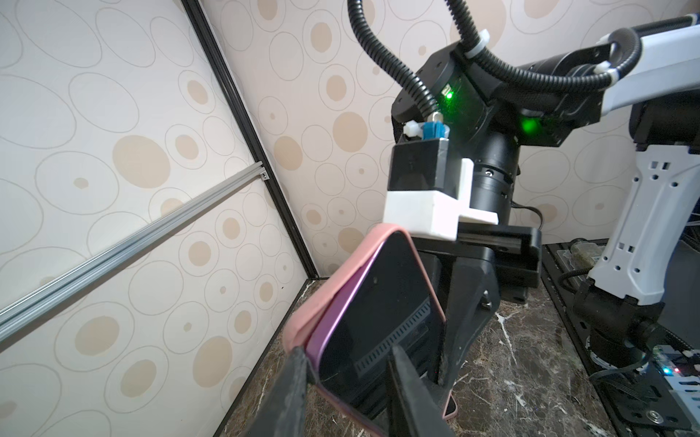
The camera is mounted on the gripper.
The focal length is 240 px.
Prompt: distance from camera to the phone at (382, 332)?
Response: 11.0 cm.

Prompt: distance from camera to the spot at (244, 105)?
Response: 76.2 cm.

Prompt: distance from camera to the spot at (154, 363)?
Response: 49.7 cm.

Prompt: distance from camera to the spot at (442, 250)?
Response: 17.7 cm.

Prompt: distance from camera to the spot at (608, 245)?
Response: 35.5 cm.

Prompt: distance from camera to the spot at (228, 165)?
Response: 71.9 cm.

